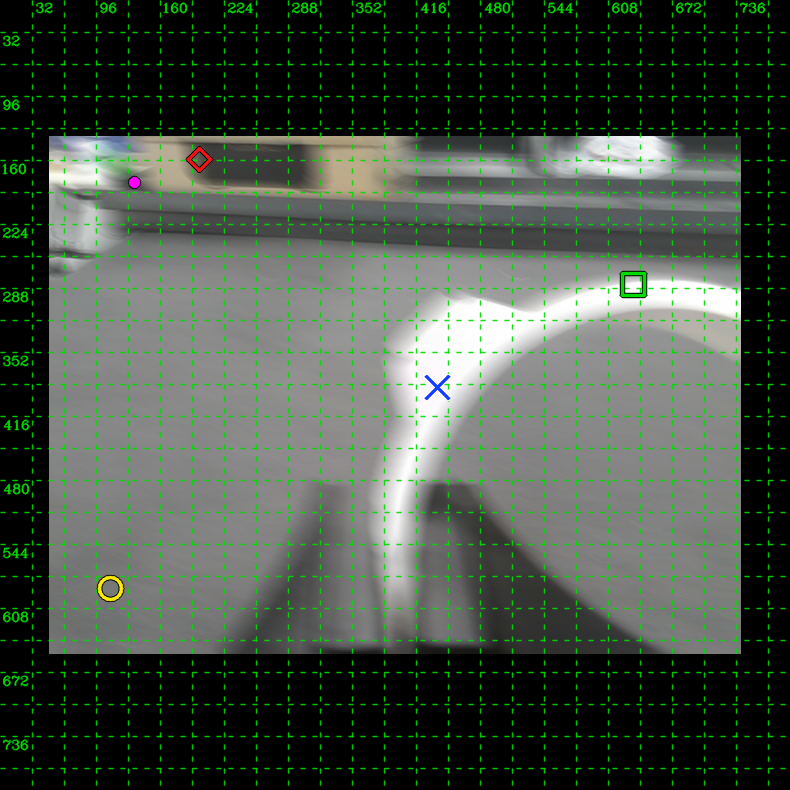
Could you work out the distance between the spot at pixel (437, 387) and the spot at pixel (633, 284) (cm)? Close to 4.8 cm.
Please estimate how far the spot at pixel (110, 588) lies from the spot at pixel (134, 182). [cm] ~99.6 cm
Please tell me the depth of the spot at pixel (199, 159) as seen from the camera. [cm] Around 106.0 cm.
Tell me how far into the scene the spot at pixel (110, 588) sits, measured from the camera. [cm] Somewhere near 44.2 cm.
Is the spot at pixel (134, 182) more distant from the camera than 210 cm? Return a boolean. false
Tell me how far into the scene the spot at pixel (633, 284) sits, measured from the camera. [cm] Maybe 11.6 cm.
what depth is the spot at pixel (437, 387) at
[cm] The spot at pixel (437, 387) sits about 11.3 cm away.
